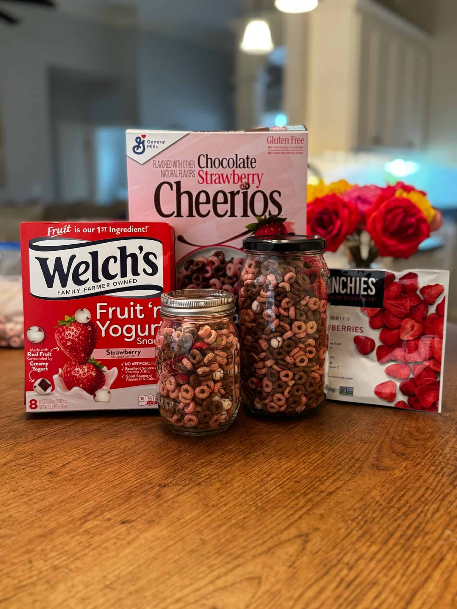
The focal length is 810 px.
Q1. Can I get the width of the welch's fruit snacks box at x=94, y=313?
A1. 141 mm

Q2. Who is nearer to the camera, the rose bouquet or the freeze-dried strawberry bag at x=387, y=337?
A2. the freeze-dried strawberry bag

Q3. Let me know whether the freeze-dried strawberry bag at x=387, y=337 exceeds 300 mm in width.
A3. no

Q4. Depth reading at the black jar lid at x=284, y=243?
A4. 780 mm

